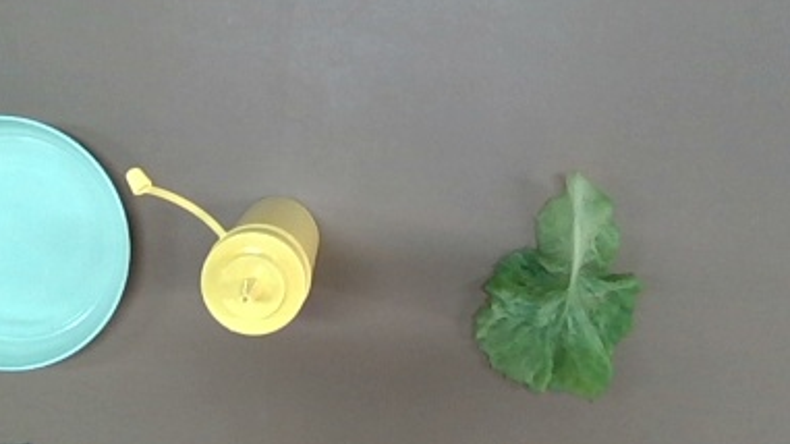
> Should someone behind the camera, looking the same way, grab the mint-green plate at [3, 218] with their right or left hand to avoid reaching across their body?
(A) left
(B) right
A
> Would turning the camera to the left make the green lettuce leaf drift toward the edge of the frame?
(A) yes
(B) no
A
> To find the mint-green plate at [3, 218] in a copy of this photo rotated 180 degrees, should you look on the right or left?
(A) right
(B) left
A
